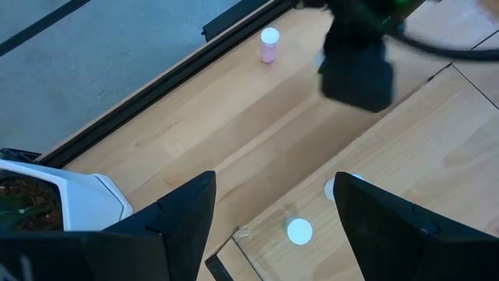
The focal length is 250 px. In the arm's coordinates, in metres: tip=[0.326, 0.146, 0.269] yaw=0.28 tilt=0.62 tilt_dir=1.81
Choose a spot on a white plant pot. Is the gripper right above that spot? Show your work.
White plant pot: at (96, 206)
Going straight down, the gripper lands at: (255, 206)
Offset right in the image ≈ -0.189 m
Offset up in the image ≈ -0.002 m
Image right, in the arm's axes = (cos(yaw), sin(yaw)) = (cos(0.28), sin(0.28)) = (0.961, 0.276)
Image up, in the arm's axes = (-sin(yaw), cos(yaw)) = (-0.276, 0.961)
Move = offset right * image right + offset up * image up = -0.189 * (0.961, 0.276) + (-0.002) * (-0.276, 0.961) = (-0.181, -0.054) m
Goal = tip + move = (0.326, 0.146) + (-0.181, -0.054) = (0.145, 0.092) m
Distance to move = sqrt((-0.181)^2 + (-0.054)^2) = 0.189 m
Lined up (within 0.02 m)? 0.189 >= 0.02, so no
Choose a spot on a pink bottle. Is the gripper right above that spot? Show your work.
Pink bottle: at (269, 36)
Going straight down, the gripper lands at: (255, 206)
Offset right in the image ≈ 0.021 m
Offset up in the image ≈ 0.240 m
Image right, in the arm's axes = (cos(yaw), sin(yaw)) = (cos(0.28), sin(0.28)) = (0.961, 0.276)
Image up, in the arm's axes = (-sin(yaw), cos(yaw)) = (-0.276, 0.961)
Move = offset right * image right + offset up * image up = 0.021 * (0.961, 0.276) + 0.240 * (-0.276, 0.961) = (-0.046, 0.236) m
Goal = tip + move = (0.326, 0.146) + (-0.046, 0.236) = (0.280, 0.382) m
Distance to move = sqrt((-0.046)^2 + 0.236^2) = 0.240 m
Lined up (within 0.02 m)? 0.240 >= 0.02, so no
